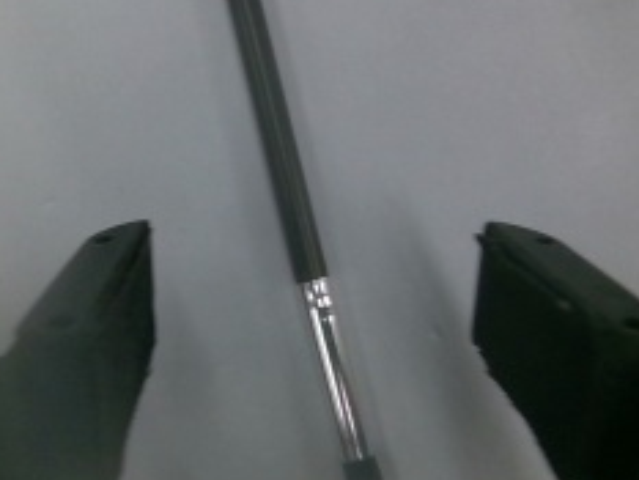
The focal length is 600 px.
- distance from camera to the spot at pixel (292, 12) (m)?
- approx. 0.133 meters
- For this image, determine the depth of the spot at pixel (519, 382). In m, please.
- approx. 0.089 meters
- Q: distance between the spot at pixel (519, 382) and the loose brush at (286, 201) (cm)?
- approx. 6.3 centimeters
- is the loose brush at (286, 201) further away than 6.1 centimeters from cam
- yes
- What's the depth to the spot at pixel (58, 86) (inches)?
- approx. 5.2 inches
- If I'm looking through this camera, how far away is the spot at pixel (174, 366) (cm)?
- approx. 13.6 centimeters
